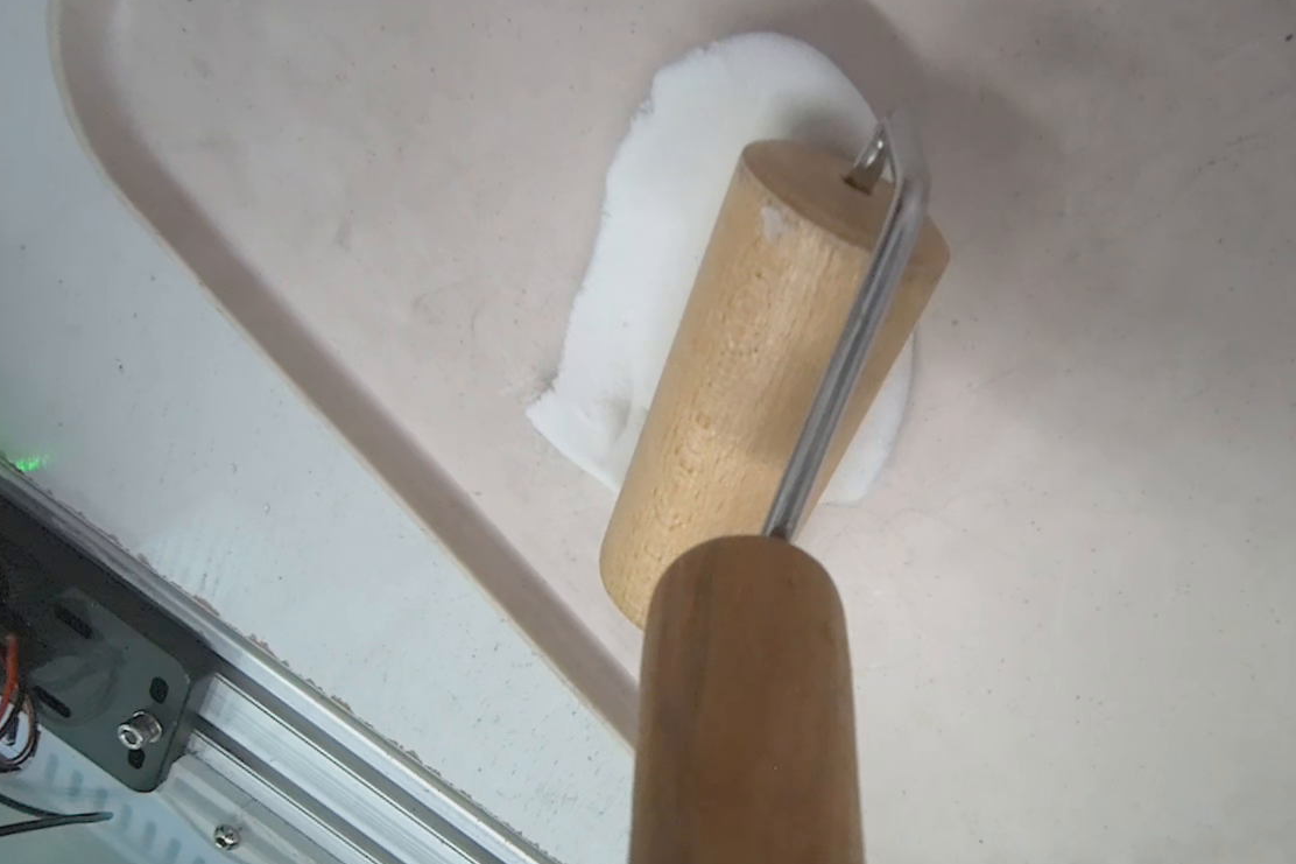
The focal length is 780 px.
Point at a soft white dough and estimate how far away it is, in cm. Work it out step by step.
Position in the image: (740, 90)
Edges: (534, 424), (806, 45)
Apparent size = √((806 − 534)² + (424 − 45)²) = 467 px
True size ≈ 10.6 cm
Depth = focal length × true size / apparent size = 780 × 10.6 / 467 = 17.7 cm
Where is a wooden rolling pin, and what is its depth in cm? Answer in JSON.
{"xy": [795, 231], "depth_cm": 13.0}
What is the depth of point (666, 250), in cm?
18.4
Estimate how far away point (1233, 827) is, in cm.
20.4
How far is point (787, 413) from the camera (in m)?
0.140
